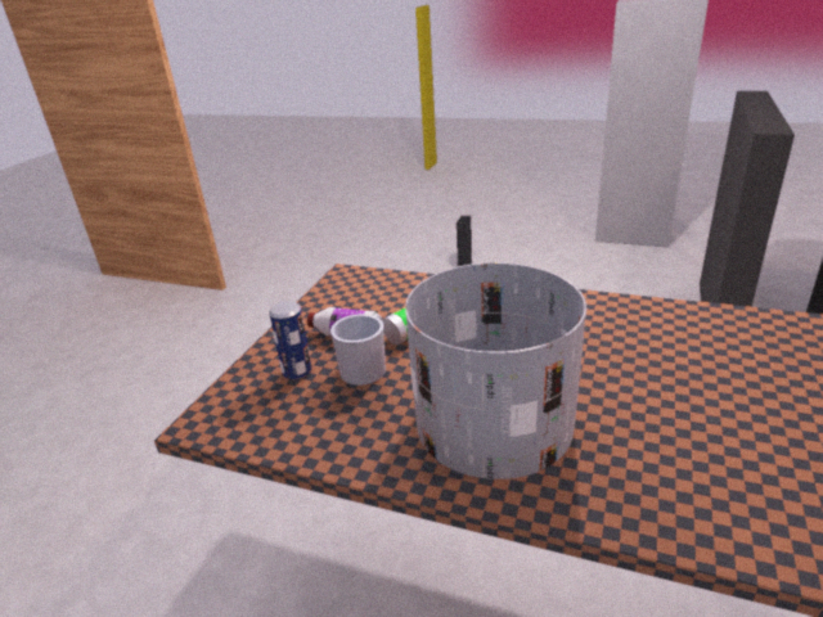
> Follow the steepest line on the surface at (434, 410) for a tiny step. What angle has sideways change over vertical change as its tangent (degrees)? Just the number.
1
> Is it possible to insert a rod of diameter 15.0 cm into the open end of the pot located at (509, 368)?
Yes
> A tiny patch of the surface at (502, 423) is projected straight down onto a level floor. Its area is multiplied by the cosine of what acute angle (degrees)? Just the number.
89
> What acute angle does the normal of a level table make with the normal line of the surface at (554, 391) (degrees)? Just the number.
90
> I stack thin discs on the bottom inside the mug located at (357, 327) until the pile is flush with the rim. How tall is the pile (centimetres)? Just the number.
8.6
